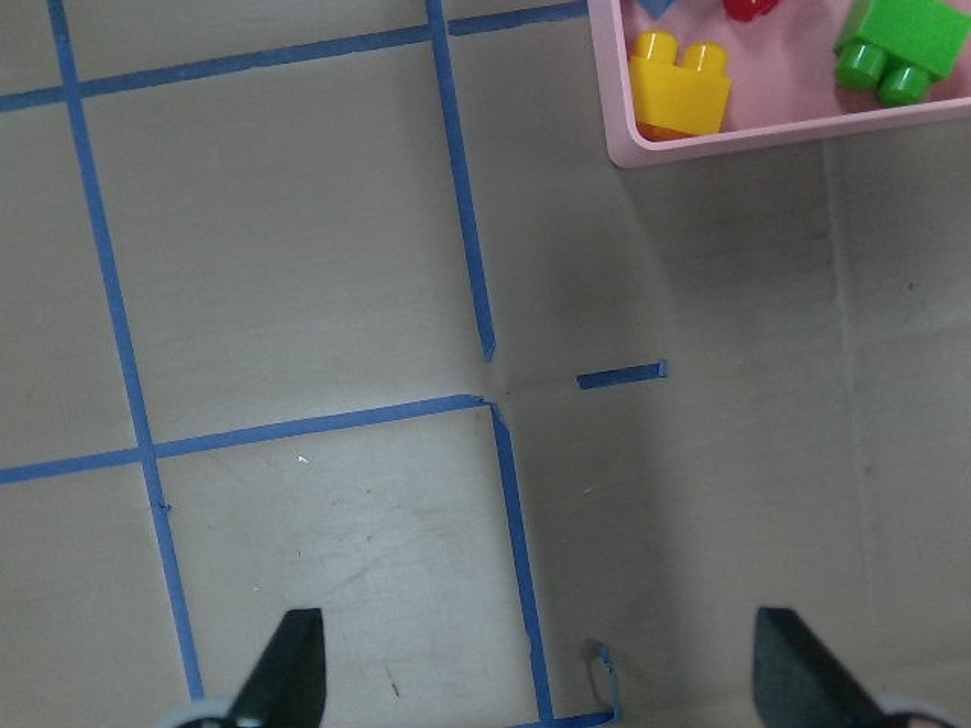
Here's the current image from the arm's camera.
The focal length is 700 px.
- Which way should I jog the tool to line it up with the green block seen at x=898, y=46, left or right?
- right
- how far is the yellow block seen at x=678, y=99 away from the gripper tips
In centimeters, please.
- about 36 cm
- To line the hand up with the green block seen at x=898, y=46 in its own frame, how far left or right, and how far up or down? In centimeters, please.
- right: 23 cm and up: 22 cm
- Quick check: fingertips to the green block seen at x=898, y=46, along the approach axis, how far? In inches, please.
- about 11 in
